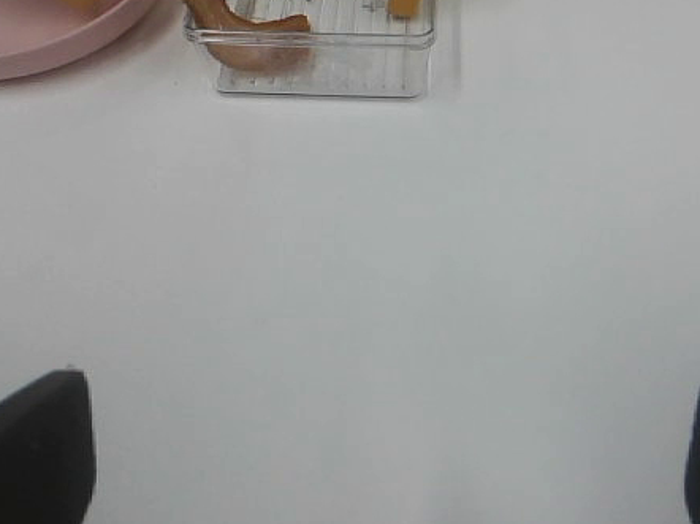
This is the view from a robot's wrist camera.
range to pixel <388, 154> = 42 cm
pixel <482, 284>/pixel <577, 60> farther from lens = pixel <577, 60>
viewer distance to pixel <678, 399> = 34 cm
